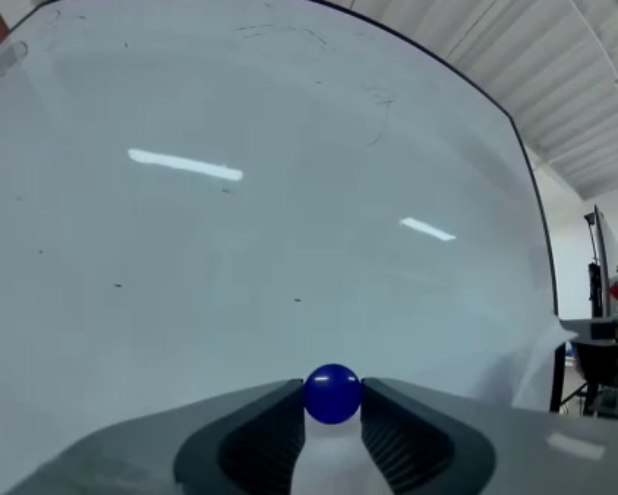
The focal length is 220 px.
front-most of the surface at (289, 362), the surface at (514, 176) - the surface at (289, 362)
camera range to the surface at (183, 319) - 132 mm
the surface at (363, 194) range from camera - 198 mm
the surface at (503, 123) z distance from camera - 393 mm
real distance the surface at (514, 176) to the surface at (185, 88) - 548 mm
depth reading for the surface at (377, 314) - 171 mm
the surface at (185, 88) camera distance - 177 mm
